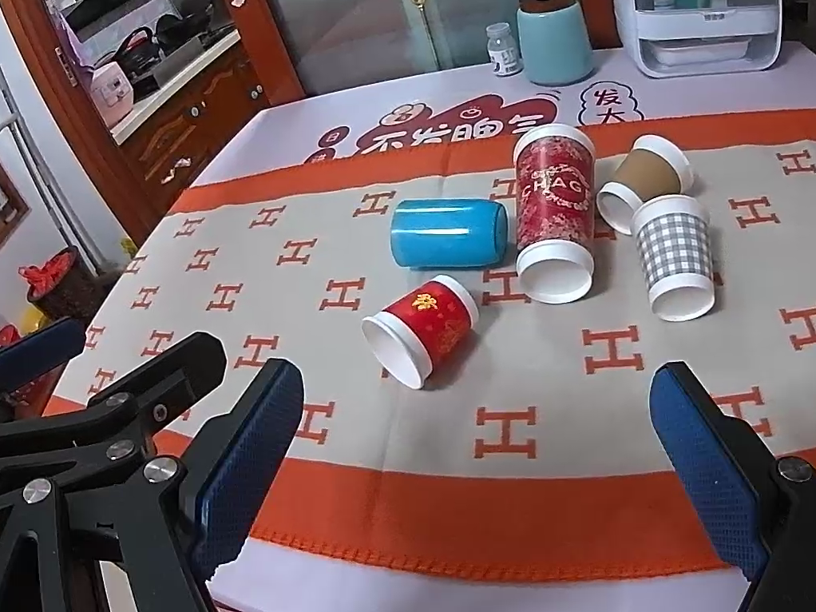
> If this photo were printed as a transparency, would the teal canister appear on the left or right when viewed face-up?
right
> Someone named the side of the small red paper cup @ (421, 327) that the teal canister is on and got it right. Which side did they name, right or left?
right
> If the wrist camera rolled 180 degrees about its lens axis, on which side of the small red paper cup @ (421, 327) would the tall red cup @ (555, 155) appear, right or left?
left
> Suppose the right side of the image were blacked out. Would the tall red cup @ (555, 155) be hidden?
yes
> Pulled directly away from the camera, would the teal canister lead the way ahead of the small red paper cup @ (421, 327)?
yes
